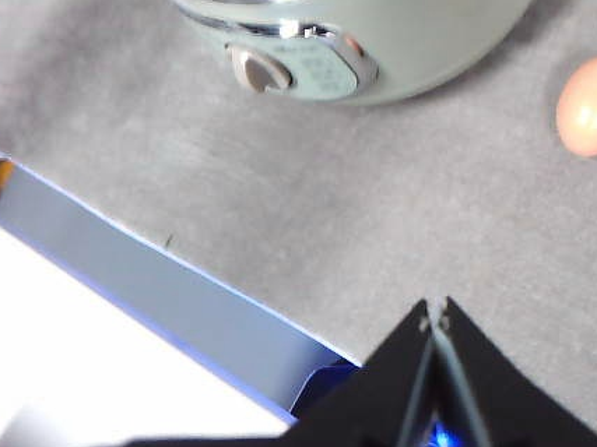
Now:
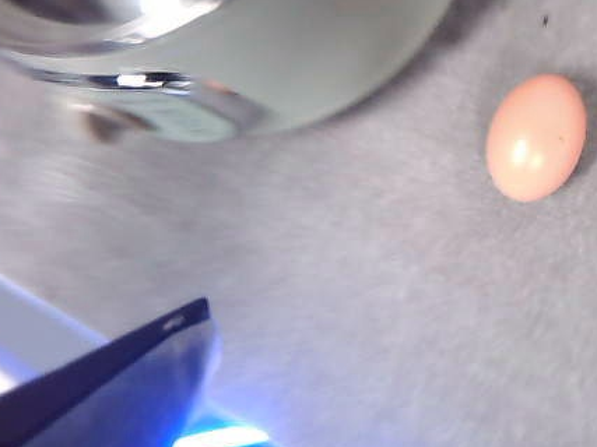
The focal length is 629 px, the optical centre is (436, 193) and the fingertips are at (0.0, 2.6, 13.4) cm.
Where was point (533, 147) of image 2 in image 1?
[595, 109]
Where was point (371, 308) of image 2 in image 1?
[450, 249]
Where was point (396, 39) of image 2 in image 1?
[489, 23]
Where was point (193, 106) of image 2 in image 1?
[333, 56]
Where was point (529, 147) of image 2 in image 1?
[592, 109]
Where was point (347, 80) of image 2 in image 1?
[447, 54]
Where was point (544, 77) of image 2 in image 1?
out of view
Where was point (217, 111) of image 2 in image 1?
[348, 64]
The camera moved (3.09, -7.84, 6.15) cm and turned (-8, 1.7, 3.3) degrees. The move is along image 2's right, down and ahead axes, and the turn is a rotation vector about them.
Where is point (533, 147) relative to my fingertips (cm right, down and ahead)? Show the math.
Match in image 1: (595, 109)
Lens distortion: small
Without the rotation = (595, 109) rotated by (8, -1.7, -3.3) degrees = (572, 9)
Parallax in y = 9 - 147 = -138 px
Pixels from centre = 9 - 193 = -184 px
Depth = (focal length · move down - pixels from centre · move ahead) / parallax = (629 · (-7.84) - (-184) · 6.15) / (-138) = (-4931.36 - (-1131.6)) / (-138) = -3799.76 / (-138) = 27.5 cm
Right of the camera = (x - centre x) · depth / focal length = (533 - 436) · 27.5 / 629 = 4.2 cm
Down from the camera = (y - centre y) · depth / focal length = (147 - 193) · 27.5 / 629 = -2.0 cm
From the fingertips = (right, down, depth) - fingertips = (4.2, -2.0, 27.5) - (0.0, 2.6, 13.4) = (4.2, -4.6, 14.1) cm
Between the fingers? no
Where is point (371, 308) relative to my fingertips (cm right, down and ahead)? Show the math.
Match in image 1: (450, 249)
Lens distortion: small
Without the rotation = (450, 249) rotated by (8, -1.7, -3.3) degrees = (432, 161)
Parallax in y = 161 - 308 = -147 px
Pixels from centre = 161 - 193 = -32 px
Depth = (focal length · move down - pixels from centre · move ahead) / parallax = (629 · (-7.84) - (-32) · 6.15) / (-147) = (-4931.36 - (-196.8)) / (-147) = -4734.56 / (-147) = 32.2 cm
Right of the camera = (x - centre x) · depth / focal length = (371 - 436) · 32.2 / 629 = -3.3 cm
Down from the camera = (y - centre y) · depth / focal length = (308 - 193) · 32.2 / 629 = 5.9 cm
From the fingertips = (right, down, depth) - fingertips = (-3.3, 5.9, 32.2) - (0.0, 2.6, 13.4) = (-3.3, 3.3, 18.8) cm
Between the fingers? no
